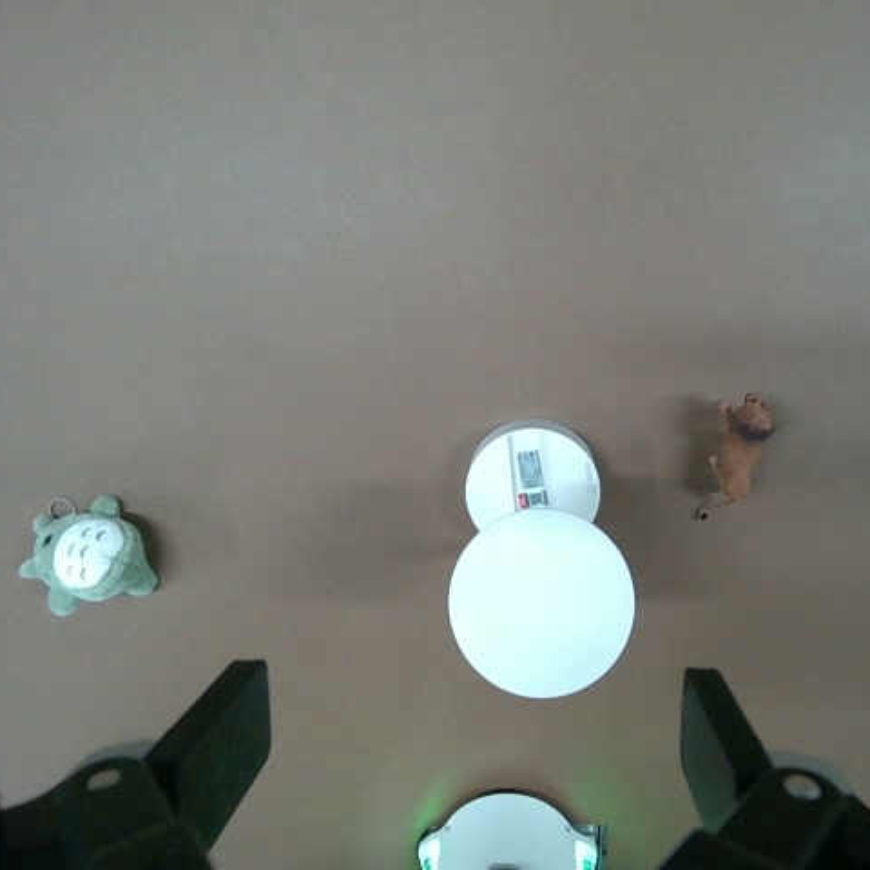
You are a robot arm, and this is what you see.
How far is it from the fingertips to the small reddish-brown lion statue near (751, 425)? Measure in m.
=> 0.449
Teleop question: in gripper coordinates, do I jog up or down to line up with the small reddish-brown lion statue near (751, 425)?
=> up
